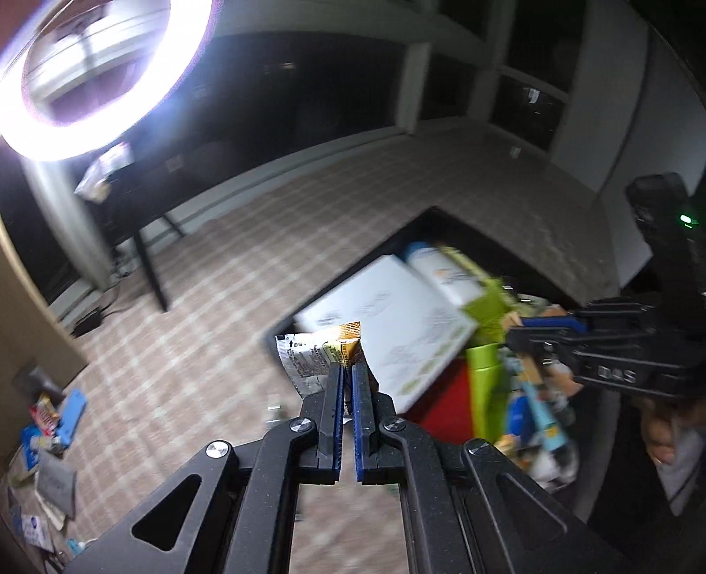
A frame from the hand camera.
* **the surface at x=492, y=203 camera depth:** 51.4 centimeters.
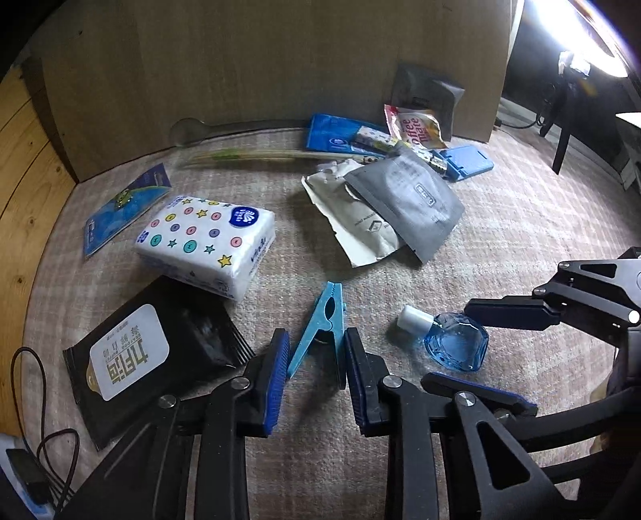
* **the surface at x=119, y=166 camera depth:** 20.6 centimeters.
